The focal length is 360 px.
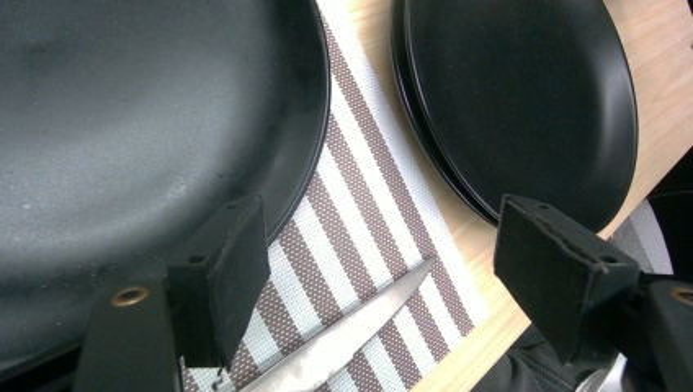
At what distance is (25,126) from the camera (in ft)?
0.403

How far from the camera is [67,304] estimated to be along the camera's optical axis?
0.114 meters

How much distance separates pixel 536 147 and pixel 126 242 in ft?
0.783

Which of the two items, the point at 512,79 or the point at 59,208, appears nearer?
the point at 59,208

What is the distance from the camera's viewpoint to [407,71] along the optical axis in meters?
0.176

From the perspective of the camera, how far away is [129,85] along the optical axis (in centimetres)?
13.9

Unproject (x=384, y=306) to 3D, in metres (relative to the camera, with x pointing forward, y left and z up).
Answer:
(0.183, -0.020, -0.057)

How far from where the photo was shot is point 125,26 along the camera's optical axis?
14.1 cm

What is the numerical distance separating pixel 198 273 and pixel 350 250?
0.122 meters

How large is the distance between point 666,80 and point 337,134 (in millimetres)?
413

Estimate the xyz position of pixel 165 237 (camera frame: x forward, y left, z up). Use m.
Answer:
(0.134, 0.069, -0.016)

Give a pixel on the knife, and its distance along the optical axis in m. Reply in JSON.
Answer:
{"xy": [344, 335], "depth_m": 0.172}

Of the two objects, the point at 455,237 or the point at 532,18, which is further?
the point at 532,18

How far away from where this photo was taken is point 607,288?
0.067m

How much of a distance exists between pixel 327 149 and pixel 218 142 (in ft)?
0.184

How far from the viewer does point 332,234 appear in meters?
0.179

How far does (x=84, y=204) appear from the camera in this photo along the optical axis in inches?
4.99

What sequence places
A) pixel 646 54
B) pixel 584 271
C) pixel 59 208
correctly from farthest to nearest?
pixel 646 54 > pixel 59 208 > pixel 584 271
